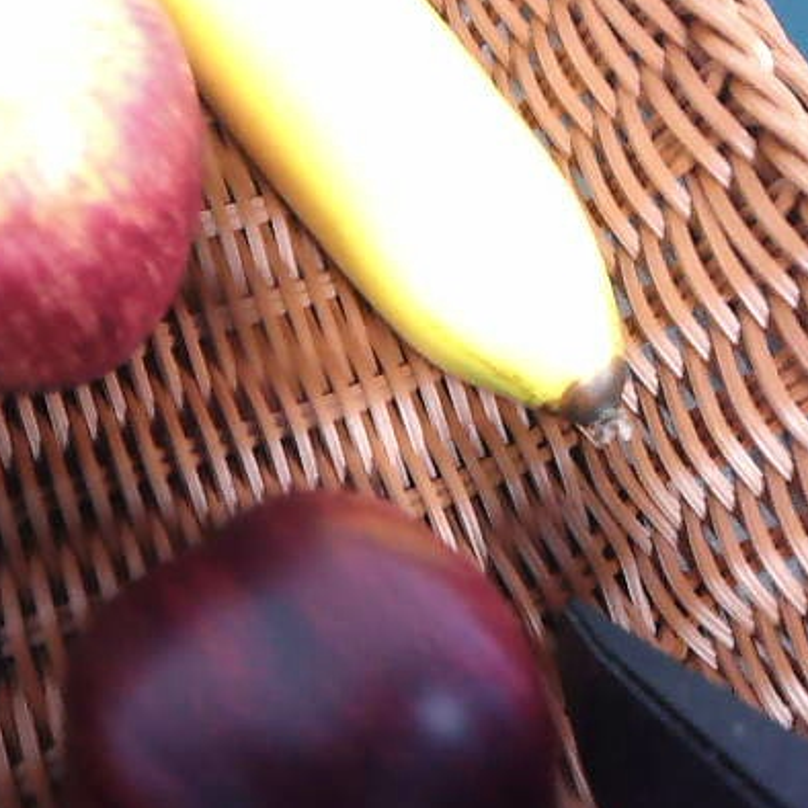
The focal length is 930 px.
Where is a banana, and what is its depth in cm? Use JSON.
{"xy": [355, 99], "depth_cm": 14.7}
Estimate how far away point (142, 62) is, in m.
0.12
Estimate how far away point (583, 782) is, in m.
0.15
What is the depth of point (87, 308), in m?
0.13
